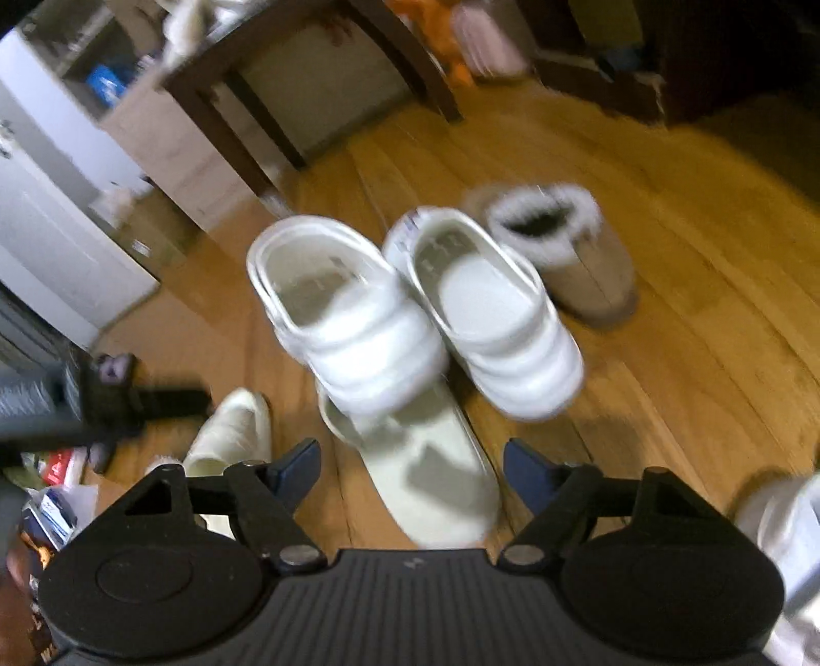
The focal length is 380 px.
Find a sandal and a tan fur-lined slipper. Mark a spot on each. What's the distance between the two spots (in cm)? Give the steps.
Sandal: pixel (430, 476), depth ≈ 27.1 cm
Tan fur-lined slipper: pixel (569, 246), depth ≈ 24.9 cm
Difference across the image ≈ 19.4 cm
Depth difference = 27.1 - 24.9 = 2.2 cm
Distance = √(difference across the image² + depth difference²) = √(19.4² + 2.2²) = 19.5 cm
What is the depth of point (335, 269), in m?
0.300
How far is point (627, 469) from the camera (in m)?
0.230
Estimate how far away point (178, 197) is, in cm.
101.9
